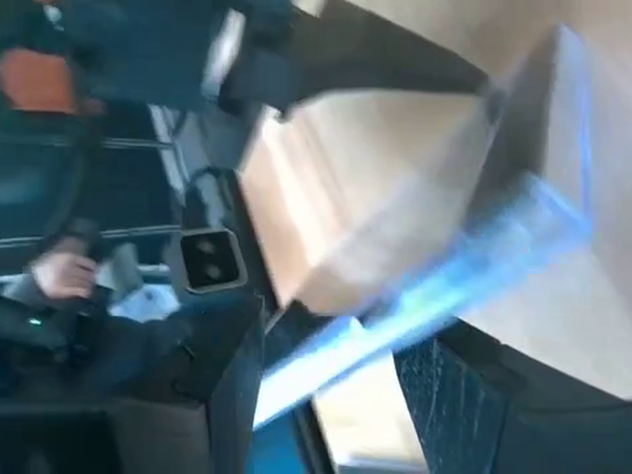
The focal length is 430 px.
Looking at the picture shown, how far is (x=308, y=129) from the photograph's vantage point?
25.1 cm

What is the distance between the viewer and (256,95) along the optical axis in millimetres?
164

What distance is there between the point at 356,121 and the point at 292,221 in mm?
79

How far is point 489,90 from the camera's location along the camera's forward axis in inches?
6.57

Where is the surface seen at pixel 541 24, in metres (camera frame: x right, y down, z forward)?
(0.078, -0.073, 0.150)

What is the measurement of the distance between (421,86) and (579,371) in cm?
11.7

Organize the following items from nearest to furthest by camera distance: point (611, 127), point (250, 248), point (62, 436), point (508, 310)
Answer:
point (62, 436) → point (611, 127) → point (508, 310) → point (250, 248)

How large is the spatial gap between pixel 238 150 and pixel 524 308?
0.131 metres

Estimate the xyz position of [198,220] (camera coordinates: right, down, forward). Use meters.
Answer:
(-0.083, -0.012, 0.295)

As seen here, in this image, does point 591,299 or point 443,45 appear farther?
point 443,45

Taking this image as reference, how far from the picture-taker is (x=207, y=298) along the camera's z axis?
266 millimetres

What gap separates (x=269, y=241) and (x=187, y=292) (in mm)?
66

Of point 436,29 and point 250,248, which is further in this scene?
point 250,248

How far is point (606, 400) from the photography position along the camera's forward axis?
56 millimetres

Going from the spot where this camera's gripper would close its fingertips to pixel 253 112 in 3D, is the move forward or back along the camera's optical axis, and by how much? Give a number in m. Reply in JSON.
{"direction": "forward", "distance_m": 0.062}

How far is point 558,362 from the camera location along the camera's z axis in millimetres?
156

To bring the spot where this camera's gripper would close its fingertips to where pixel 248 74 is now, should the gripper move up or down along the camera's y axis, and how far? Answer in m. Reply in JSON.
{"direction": "up", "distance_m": 0.079}

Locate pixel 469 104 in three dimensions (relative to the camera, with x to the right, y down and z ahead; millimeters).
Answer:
(61, -53, 173)

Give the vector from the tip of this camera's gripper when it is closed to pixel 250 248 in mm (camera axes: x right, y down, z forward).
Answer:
(-50, -11, 182)

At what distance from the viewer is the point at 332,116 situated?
0.234m

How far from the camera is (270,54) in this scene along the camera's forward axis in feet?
0.499

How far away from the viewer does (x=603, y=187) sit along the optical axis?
0.461 ft

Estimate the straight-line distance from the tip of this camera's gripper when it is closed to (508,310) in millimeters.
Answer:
92

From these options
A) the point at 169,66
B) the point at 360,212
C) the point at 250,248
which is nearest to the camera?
the point at 169,66

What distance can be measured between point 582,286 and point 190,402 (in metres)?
0.142

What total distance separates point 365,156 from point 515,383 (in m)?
0.168

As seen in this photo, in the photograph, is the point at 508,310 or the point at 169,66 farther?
the point at 508,310
